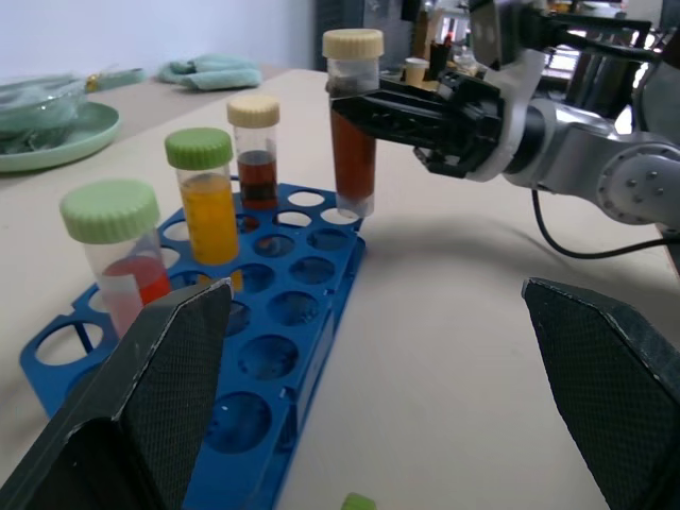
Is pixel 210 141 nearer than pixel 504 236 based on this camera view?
Yes

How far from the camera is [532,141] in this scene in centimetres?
28.0

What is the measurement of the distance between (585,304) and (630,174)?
0.813 feet

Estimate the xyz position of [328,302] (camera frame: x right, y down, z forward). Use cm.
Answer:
(-0.6, 2.5, 22.8)

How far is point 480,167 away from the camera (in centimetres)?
27.7

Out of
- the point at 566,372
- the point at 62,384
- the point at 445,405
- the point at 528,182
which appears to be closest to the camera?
the point at 566,372

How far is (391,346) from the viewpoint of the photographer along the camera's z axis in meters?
0.260

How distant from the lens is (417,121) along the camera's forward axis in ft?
0.825

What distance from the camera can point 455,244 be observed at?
1.168 feet

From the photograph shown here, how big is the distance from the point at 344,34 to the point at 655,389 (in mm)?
230

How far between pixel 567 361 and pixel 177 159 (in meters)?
0.194

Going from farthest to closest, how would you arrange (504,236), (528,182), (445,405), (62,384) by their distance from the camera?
(504,236), (528,182), (445,405), (62,384)

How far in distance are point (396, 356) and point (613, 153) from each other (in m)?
0.196

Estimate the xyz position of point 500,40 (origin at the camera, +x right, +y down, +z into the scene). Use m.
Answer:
(0.096, -0.128, 0.246)

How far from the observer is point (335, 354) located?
0.252 meters

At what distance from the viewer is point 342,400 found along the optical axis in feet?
0.744

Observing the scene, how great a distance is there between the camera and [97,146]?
1.567ft

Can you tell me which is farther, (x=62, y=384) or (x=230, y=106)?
(x=230, y=106)

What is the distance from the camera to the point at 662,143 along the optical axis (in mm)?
263

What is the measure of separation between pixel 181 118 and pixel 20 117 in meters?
0.207

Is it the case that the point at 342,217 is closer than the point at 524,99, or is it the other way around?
the point at 524,99

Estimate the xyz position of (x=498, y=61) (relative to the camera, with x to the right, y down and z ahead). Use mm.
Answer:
(97, -120, 254)

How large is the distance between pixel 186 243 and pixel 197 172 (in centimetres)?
6.5
